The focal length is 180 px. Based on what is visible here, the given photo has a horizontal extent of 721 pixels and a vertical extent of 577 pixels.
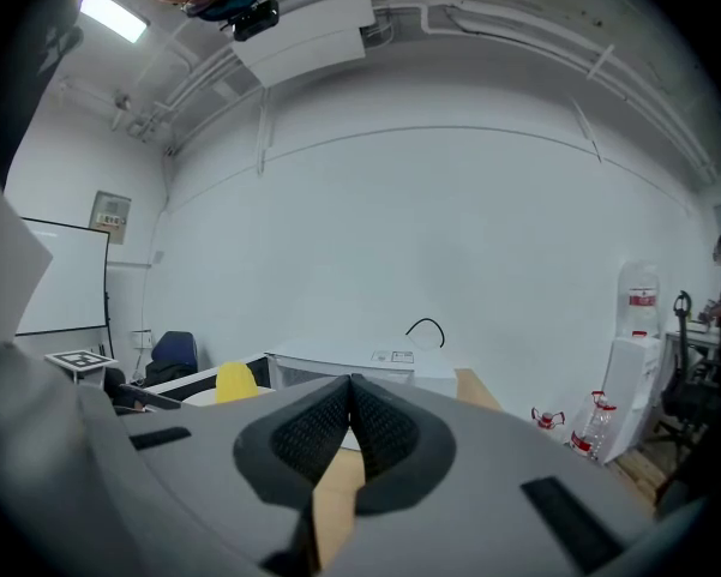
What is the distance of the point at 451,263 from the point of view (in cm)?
80.8

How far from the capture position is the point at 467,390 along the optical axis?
1.953 ft

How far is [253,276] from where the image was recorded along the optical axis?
3.421 feet

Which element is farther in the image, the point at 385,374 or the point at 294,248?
the point at 294,248

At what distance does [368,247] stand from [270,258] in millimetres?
599

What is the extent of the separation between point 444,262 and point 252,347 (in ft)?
4.089

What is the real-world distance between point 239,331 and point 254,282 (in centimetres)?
37.2

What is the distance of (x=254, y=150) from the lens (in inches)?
41.60

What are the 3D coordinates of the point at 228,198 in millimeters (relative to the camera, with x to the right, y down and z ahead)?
(-1006, -686, 1103)

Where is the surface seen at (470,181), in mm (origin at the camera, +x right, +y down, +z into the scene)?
(575, -548, 774)

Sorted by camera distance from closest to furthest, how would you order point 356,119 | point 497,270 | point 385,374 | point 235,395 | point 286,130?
point 235,395 < point 385,374 < point 497,270 < point 356,119 < point 286,130

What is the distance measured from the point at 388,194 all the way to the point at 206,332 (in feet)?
5.366

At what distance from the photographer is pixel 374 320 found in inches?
34.94

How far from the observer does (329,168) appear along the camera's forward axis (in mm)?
931

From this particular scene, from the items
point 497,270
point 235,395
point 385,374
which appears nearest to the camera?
point 235,395

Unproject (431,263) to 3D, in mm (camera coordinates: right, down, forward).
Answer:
(337, -119, 828)

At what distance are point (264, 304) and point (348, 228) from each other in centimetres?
67.6

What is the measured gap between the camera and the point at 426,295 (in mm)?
834

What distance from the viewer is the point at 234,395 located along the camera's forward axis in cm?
14.5

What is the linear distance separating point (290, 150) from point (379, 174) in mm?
663

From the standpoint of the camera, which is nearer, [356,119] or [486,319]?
[486,319]

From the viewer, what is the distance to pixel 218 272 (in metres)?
1.117
